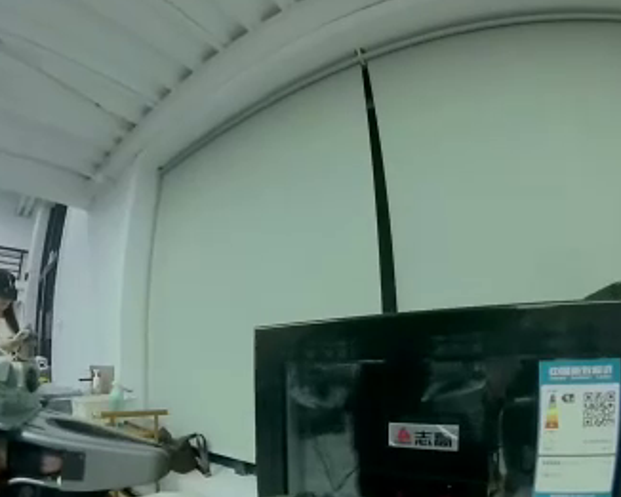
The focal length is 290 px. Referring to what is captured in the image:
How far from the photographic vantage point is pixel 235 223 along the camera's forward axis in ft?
5.283

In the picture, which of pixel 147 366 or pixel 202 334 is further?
pixel 147 366

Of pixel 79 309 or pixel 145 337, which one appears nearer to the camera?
pixel 145 337

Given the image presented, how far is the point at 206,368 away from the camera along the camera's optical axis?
4.816 ft

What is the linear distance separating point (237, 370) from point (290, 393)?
1.237 meters

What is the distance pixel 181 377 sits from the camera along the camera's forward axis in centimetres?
156.7

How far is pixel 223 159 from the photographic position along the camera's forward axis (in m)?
1.836

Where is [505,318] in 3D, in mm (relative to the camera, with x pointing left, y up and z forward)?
(-139, -42, 177)

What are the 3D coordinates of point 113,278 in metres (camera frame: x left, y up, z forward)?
(1.446, -0.141, 1.929)

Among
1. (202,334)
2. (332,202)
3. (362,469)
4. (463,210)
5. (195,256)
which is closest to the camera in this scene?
(362,469)

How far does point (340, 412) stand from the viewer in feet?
0.711

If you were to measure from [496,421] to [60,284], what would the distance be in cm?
402.3

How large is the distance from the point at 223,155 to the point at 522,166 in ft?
5.206

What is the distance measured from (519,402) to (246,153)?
1780mm

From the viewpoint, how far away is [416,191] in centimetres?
113.4

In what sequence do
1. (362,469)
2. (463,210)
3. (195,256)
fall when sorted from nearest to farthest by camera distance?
(362,469), (463,210), (195,256)

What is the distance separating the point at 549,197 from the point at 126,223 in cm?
238.8

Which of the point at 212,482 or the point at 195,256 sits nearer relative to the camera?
the point at 212,482

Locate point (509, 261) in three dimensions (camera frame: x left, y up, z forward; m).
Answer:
(-0.661, -0.007, 0.866)

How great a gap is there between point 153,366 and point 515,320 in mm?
2145

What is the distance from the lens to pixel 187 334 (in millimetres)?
1619

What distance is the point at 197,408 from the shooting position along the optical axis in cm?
143.6

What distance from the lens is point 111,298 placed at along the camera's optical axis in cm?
188.6
